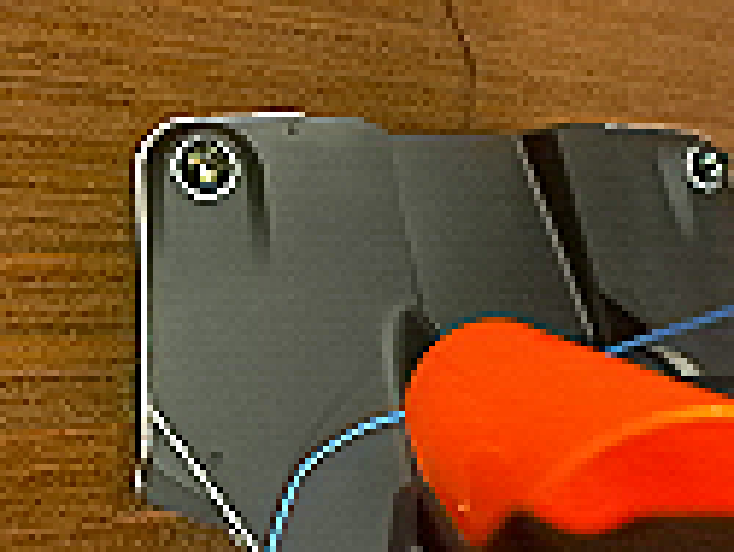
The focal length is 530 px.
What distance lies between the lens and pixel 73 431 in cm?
62.2

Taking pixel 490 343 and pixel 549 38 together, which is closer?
pixel 490 343

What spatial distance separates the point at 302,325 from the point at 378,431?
0.104m

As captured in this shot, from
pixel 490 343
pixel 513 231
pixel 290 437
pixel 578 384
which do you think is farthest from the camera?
pixel 513 231

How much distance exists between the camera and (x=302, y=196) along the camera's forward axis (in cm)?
47.0

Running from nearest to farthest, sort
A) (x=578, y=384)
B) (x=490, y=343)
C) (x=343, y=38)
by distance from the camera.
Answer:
(x=578, y=384)
(x=490, y=343)
(x=343, y=38)

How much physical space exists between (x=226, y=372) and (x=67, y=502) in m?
0.369

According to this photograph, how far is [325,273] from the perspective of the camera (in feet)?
1.487

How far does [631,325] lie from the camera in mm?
531

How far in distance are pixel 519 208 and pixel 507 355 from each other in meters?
0.457

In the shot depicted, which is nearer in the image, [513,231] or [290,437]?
[290,437]

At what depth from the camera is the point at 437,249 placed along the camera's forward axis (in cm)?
53.3

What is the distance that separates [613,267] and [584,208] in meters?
0.067

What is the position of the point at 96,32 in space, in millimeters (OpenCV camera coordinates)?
(-336, -304, 649)

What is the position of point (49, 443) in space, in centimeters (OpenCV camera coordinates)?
(-37.9, 20.0, 62.1)

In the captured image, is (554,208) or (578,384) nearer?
(578,384)

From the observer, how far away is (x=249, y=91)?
0.702m

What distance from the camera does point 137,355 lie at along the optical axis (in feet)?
1.326

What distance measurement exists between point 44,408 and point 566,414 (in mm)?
679

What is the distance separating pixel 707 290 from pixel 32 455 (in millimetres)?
785

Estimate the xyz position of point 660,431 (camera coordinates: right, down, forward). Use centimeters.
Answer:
(6.9, 3.7, 12.8)

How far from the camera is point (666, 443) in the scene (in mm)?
132

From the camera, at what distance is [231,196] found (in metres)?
0.452
